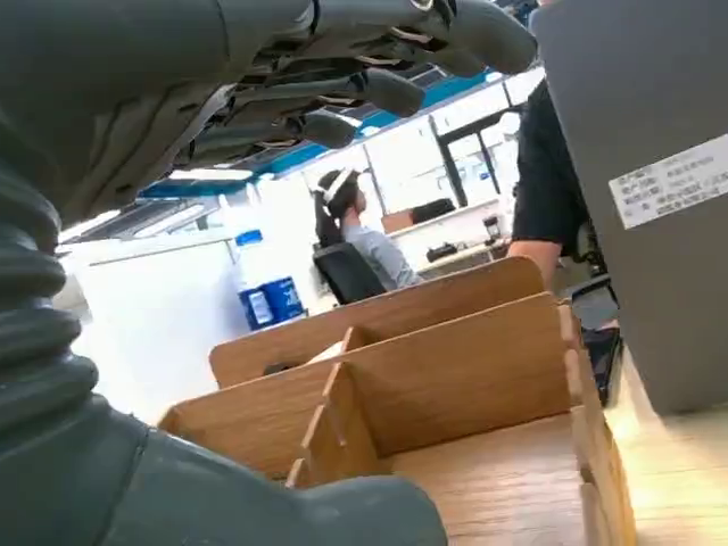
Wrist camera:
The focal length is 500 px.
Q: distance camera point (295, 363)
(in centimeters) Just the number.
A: 26.6
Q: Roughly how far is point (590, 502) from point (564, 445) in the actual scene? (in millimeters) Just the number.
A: 67
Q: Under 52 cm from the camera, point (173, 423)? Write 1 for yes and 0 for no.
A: 1
